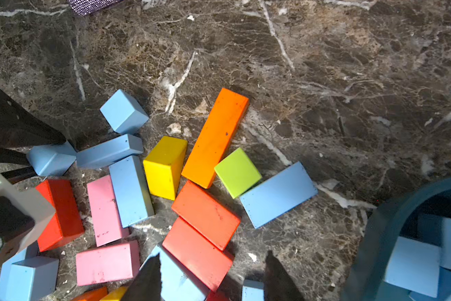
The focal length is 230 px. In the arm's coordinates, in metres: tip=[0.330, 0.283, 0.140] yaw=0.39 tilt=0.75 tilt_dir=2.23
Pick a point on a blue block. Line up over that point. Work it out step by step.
Blue block: pixel (181, 285)
Going straight down, the gripper lands at: (244, 230)
Error right in the image: about -0.054 m
Error up in the image: about -0.043 m
Image right, in the arm's axes = (cos(yaw), sin(yaw)) = (cos(0.39), sin(0.39)) = (0.925, 0.380)
Image up, in the arm's axes = (-sin(yaw), cos(yaw)) = (-0.380, 0.925)
Move = error right * image right + error up * image up = -0.054 * (0.925, 0.380) + (-0.043) * (-0.380, 0.925) = (-0.034, -0.060) m
Goal = tip + move = (0.330, 0.283) + (-0.034, -0.060) = (0.296, 0.223) m
Length of the move = sqrt((-0.034)^2 + (-0.060)^2) = 0.069 m
Already lined up (within 0.02 m)? 0.069 >= 0.02, so no
